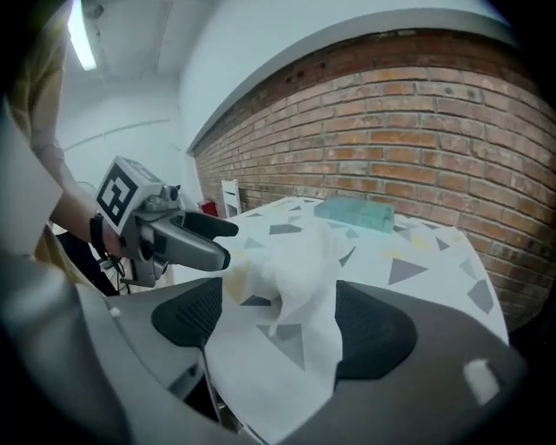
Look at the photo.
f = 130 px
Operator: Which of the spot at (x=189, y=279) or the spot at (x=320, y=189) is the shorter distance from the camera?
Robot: the spot at (x=189, y=279)
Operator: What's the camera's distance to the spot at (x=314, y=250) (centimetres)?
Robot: roughly 27.6 centimeters
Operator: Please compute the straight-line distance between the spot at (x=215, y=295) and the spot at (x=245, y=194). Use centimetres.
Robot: roughly 105.8 centimeters
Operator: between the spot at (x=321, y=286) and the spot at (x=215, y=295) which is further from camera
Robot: the spot at (x=321, y=286)
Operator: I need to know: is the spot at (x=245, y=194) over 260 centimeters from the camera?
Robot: no
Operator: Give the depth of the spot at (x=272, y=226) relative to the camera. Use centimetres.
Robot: roughly 40.7 centimeters
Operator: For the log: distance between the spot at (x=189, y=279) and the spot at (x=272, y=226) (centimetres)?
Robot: roughly 26.5 centimeters
